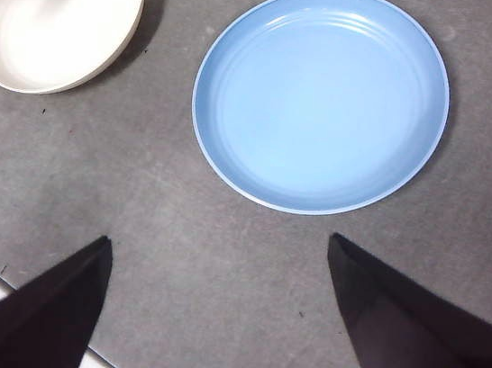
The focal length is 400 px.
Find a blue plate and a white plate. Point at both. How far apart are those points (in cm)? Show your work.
Blue plate: pixel (322, 91), depth ≈ 34.9 cm
White plate: pixel (59, 14), depth ≈ 45.0 cm
Offset across the image ≈ 28.2 cm
Depth offset = 45.0 − 34.9 = 10.1 cm
Distance = √(offset across the image² + depth offset²) = √(28.2² + 10.1²) = 30.0 cm
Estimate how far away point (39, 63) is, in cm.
43.2
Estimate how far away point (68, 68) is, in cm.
41.5
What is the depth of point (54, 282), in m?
0.09
